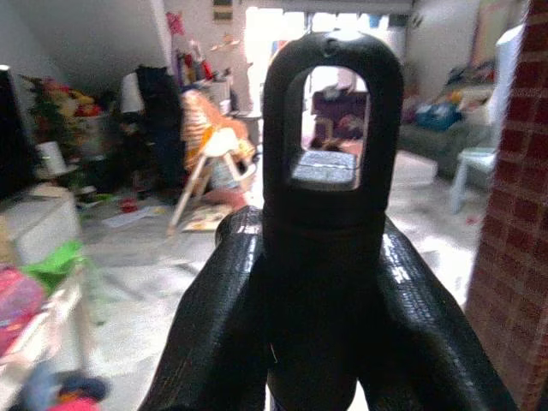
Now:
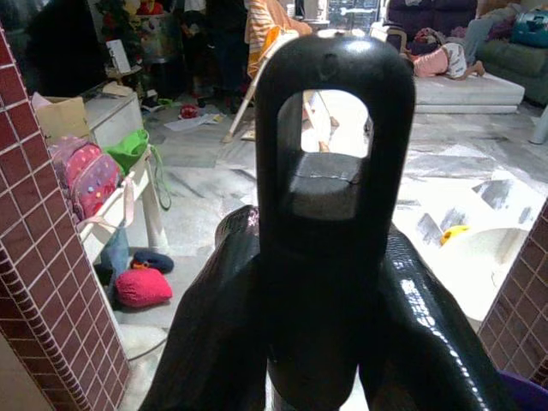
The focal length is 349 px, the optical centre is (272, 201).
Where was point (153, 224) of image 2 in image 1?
[85, 344]
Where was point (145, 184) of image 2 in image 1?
[76, 300]
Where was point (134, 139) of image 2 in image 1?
[63, 254]
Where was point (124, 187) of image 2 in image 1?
[49, 311]
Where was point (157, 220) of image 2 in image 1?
[89, 338]
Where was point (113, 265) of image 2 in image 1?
[32, 402]
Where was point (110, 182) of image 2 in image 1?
[31, 309]
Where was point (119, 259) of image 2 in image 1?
[41, 392]
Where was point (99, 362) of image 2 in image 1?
out of view
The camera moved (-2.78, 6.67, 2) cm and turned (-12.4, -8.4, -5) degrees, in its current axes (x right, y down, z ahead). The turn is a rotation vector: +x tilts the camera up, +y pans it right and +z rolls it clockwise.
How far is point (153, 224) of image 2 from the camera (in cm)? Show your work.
In image 1: (85, 344)
Lens distortion: small
With the camera's turn undone = (85, 344) rotated by (12.4, 8.4, 5) degrees = (147, 243)
Shift in y = 243 - 224 = 19 px
Pixels from centre = 243 - 201 = 42 px
Depth = (focal length * move down - pixels from centre * move ahead) / shift = (349 * 6.67 - 42 * 2) / 19 = (2327.83 - 84) / 19 = 2243.83 / 19 = 118.1 cm
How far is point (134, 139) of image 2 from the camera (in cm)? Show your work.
In image 1: (63, 254)
Lens distortion: small
With the camera's turn undone = (63, 254) rotated by (12.4, 8.4, 5) degrees = (128, 162)
Shift in y = 162 - 139 = 23 px
Pixels from centre = 162 - 201 = -39 px
Depth = (focal length * move down - pixels from centre * move ahead) / shift = (349 * 6.67 - (-39) * 2) / 23 = (2327.83 - (-78)) / 23 = 2405.83 / 23 = 104.6 cm
